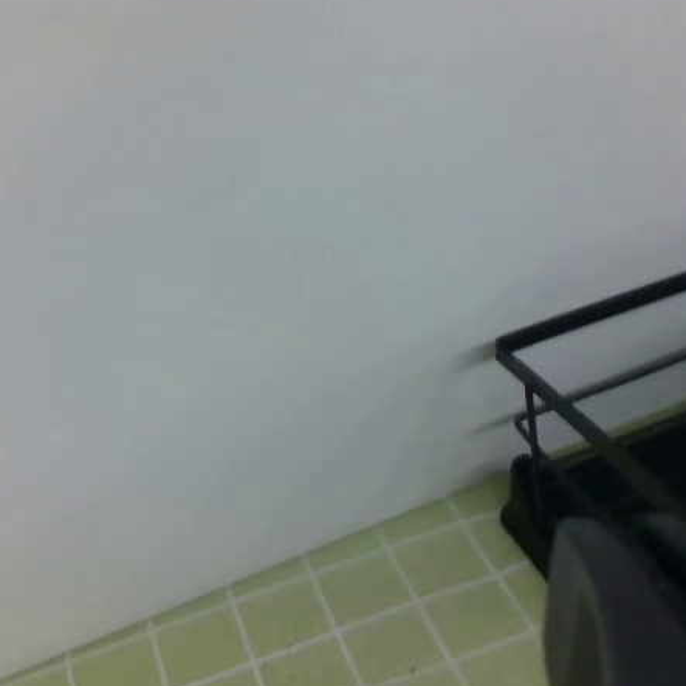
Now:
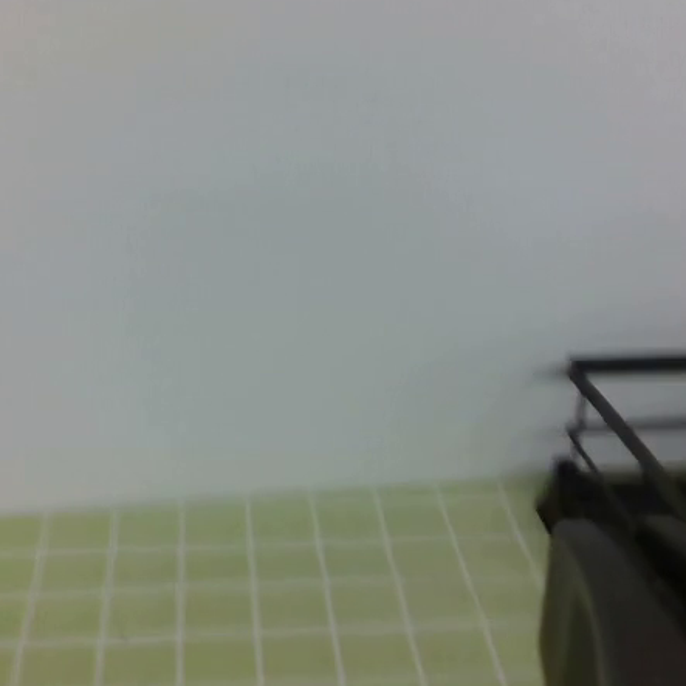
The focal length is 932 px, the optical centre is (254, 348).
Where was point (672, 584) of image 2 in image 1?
on the gripper
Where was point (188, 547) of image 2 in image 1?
out of view
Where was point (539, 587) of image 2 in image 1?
[536, 641]
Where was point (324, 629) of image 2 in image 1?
out of view
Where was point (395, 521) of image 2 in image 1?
[341, 598]
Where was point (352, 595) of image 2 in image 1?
out of view
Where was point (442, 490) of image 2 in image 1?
[386, 536]
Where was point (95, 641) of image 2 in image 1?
out of view
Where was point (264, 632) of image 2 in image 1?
out of view
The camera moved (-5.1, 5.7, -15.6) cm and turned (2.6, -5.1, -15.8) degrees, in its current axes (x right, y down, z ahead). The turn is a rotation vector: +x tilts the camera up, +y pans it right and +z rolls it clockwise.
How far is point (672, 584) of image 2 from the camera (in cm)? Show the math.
Match in image 1: it moves with the camera, so can't triangulate
Depth by eye ≈ 9.4 cm
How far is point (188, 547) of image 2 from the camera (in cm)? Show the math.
Match in image 1: out of view, so can't triangulate
Depth by eye ≈ 66.2 cm
